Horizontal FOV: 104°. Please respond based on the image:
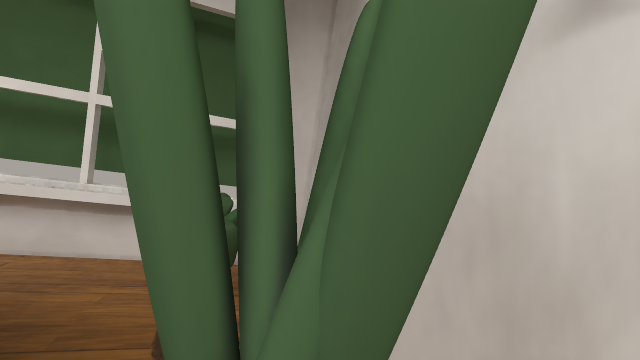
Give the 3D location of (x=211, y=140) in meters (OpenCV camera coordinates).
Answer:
(-0.094, -0.034, 0.220)

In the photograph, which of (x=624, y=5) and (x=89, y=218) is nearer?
(x=624, y=5)

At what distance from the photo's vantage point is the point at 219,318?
232mm

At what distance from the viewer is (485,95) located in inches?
5.60

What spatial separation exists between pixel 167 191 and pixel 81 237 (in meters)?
2.824

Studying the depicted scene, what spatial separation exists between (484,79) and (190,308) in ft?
0.904

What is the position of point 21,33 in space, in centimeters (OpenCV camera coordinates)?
(-259.0, -127.1, 218.8)

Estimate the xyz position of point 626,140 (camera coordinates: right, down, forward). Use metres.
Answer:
(0.505, -0.065, 0.415)

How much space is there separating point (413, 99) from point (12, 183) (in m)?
2.900

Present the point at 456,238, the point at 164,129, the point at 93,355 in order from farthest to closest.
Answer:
the point at 93,355 > the point at 456,238 > the point at 164,129

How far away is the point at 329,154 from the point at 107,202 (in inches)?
93.29

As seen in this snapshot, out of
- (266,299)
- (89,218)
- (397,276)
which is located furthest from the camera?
(89,218)

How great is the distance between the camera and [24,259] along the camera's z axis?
2.032 meters

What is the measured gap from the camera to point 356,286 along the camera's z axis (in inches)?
6.64

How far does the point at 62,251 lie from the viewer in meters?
2.161

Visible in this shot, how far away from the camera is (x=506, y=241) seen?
583mm

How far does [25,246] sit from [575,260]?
3.363m

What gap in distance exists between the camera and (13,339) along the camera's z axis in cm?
126.6

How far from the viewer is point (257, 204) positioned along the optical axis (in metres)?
0.229

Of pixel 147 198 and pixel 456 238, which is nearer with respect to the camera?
pixel 147 198

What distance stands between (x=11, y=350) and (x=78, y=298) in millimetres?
466

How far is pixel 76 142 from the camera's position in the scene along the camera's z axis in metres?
2.347
